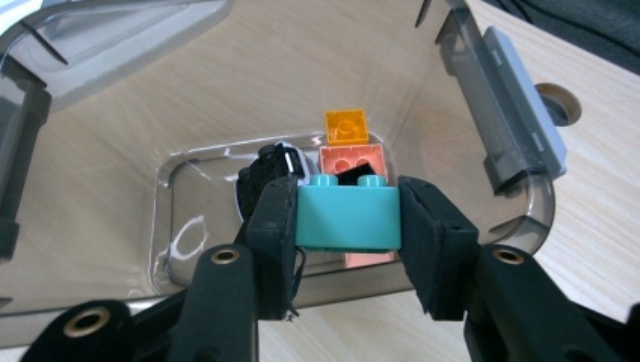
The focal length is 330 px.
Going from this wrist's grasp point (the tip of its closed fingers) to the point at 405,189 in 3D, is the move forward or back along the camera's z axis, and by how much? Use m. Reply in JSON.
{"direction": "back", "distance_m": 0.019}

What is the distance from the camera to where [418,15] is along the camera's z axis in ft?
0.614

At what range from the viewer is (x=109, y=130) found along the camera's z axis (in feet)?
0.958

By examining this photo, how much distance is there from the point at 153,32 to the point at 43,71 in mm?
185

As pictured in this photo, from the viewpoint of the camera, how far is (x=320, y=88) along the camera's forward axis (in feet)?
1.013

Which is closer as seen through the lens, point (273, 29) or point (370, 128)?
point (370, 128)

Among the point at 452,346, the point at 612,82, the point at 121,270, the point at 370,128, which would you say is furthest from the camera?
the point at 612,82

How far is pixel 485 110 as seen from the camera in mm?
151

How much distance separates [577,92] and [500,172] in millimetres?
247

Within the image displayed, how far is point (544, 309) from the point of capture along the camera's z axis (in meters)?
0.054

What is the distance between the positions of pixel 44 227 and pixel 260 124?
0.618 ft

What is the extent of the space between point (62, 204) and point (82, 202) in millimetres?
16

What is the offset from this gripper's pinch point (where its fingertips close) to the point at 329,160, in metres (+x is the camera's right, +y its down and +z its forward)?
(-0.001, -0.022, 0.134)

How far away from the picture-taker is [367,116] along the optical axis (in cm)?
29.4

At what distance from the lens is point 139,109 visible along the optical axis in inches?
11.85

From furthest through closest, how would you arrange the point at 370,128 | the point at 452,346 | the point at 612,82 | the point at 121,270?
the point at 612,82
the point at 370,128
the point at 121,270
the point at 452,346

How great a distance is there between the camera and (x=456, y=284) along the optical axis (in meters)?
0.074

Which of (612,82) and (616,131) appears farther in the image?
(612,82)

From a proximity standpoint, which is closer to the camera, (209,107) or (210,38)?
(209,107)

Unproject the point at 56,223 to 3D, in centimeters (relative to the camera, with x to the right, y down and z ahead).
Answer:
(-20.7, 3.4, 25.6)

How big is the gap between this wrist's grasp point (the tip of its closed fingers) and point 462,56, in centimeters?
10.8

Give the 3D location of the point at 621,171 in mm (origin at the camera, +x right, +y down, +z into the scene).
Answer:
(254, -8, 274)

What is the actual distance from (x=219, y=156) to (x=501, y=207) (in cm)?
21.4

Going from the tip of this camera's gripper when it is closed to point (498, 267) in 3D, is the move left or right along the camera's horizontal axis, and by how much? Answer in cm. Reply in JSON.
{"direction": "right", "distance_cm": 2.7}

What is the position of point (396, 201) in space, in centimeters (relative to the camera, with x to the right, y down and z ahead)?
(2.3, 0.6, 9.7)

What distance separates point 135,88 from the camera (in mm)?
312

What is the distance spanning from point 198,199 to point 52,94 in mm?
117
